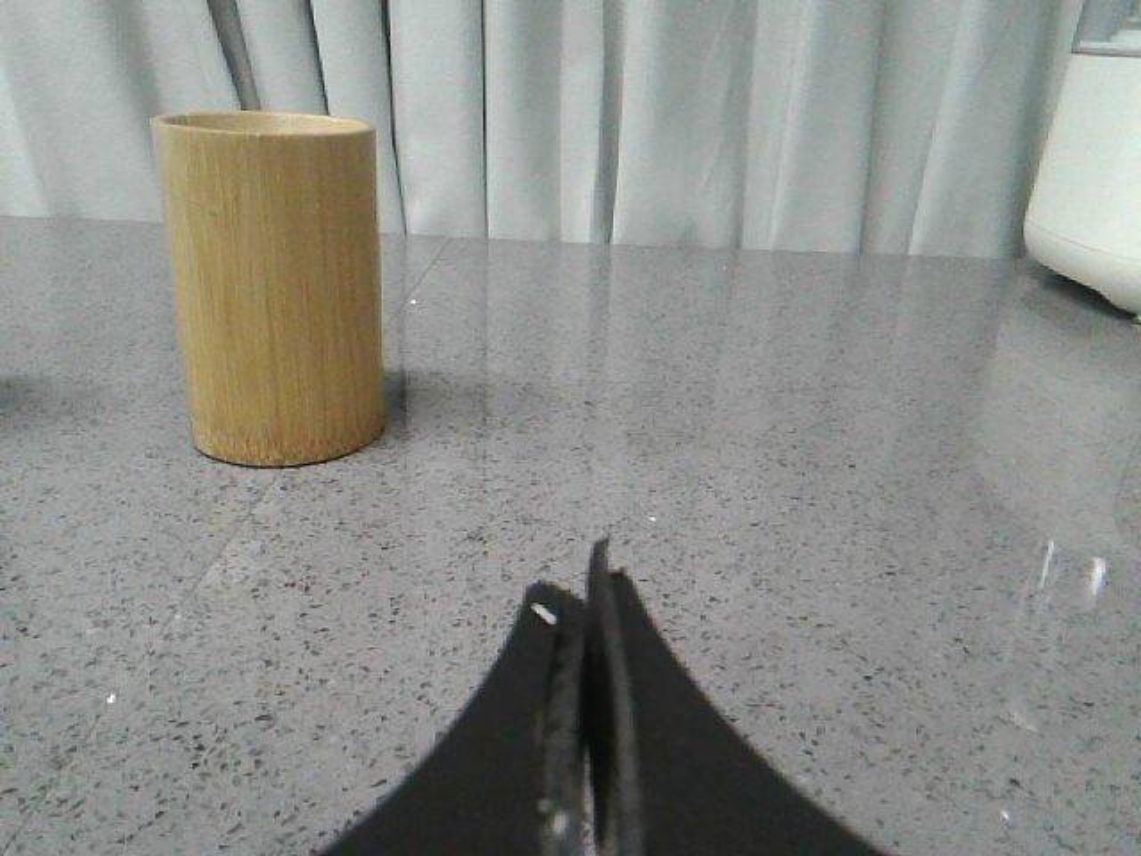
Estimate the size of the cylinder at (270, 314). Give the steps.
True size ≈ 14.9 cm
Endpoints: (262, 114), (277, 465)
Size in the image = √((277 - 262)² + (465 - 114)²) = 351 px
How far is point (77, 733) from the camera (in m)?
0.222
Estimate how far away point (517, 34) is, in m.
0.704
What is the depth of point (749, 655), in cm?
25.8
